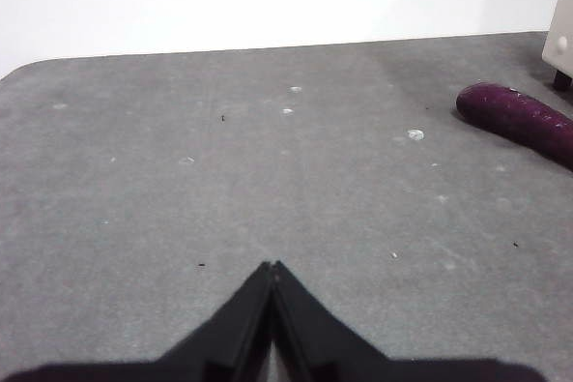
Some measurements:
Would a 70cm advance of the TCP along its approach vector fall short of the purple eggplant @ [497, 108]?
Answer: no
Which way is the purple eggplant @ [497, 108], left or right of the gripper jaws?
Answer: right
